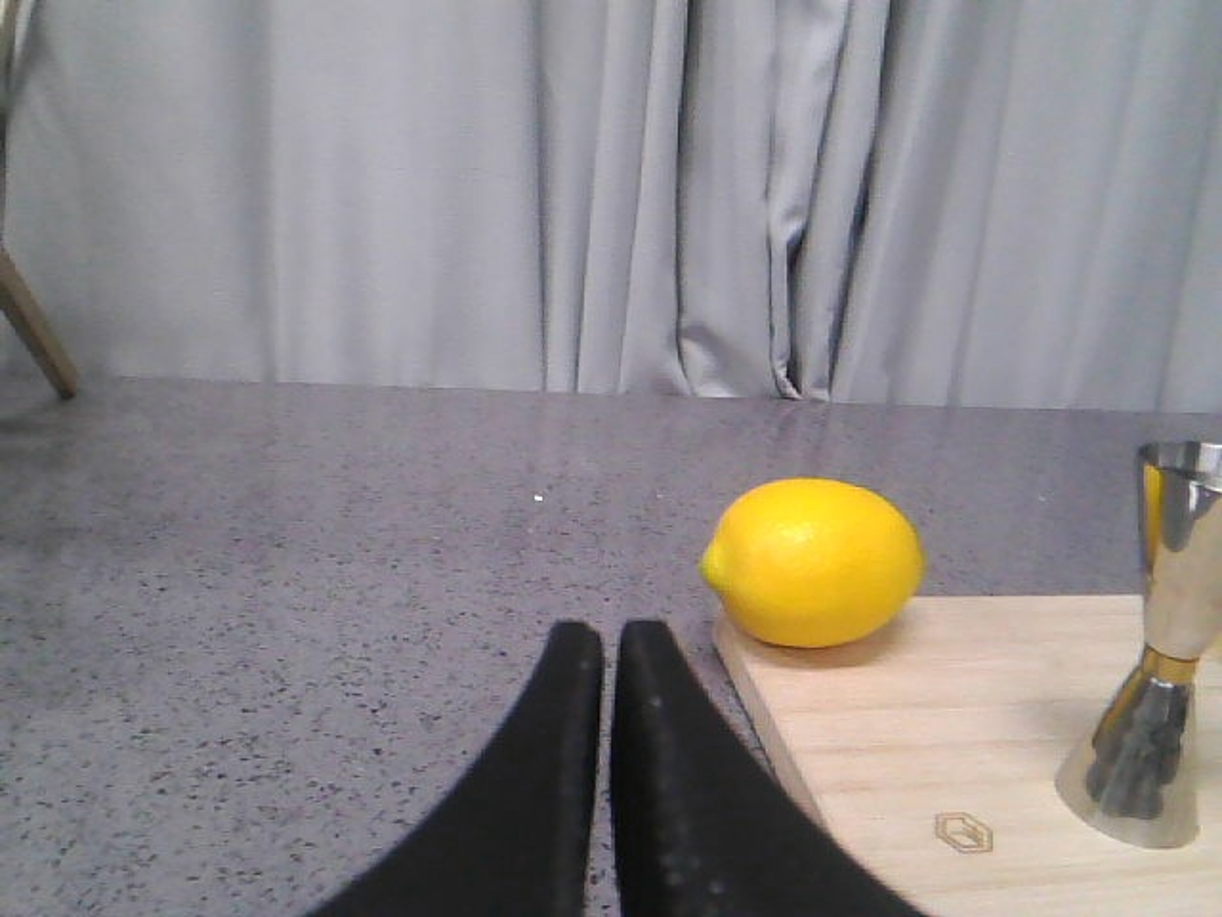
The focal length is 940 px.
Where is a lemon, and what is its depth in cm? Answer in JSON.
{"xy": [812, 562], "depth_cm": 34.2}
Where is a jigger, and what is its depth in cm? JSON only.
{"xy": [1127, 782], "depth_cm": 28.7}
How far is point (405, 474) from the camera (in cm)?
55.4
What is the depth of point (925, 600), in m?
0.423
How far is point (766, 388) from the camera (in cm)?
75.5
